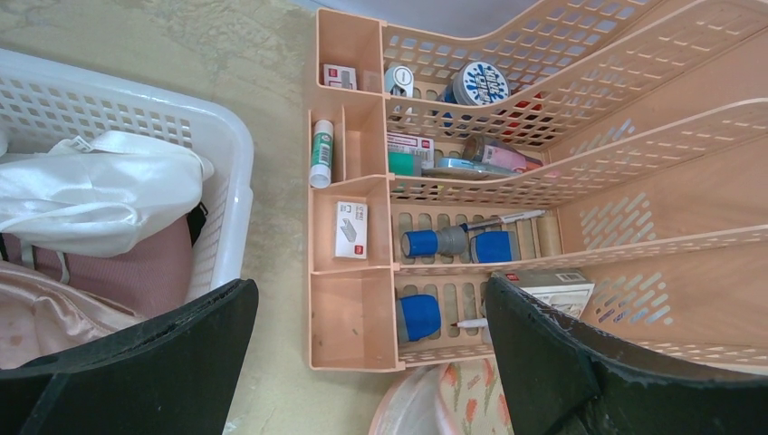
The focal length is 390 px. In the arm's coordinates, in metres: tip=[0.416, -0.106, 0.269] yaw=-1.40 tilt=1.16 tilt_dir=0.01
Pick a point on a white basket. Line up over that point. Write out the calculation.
White basket: pixel (65, 101)
Going straight down, the gripper lands at: (290, 317)
Error right in the image ≈ -0.179 m
Error up in the image ≈ 0.143 m
Image right, in the arm's axes = (cos(yaw), sin(yaw)) = (cos(-1.40), sin(-1.40)) = (0.170, -0.985)
Image up, in the arm's axes = (-sin(yaw), cos(yaw)) = (0.985, 0.170)
Move = error right · image right + error up · image up = -0.179 · (0.170, -0.985) + 0.143 · (0.985, 0.170) = (0.110, 0.201) m
Goal = tip + move = (0.416, -0.106) + (0.110, 0.201) = (0.526, 0.095) m
Distance to move = √(0.110² + 0.201²) = 0.229 m
Already lined up (within 0.02 m)? 0.229 ≥ 0.02, so no
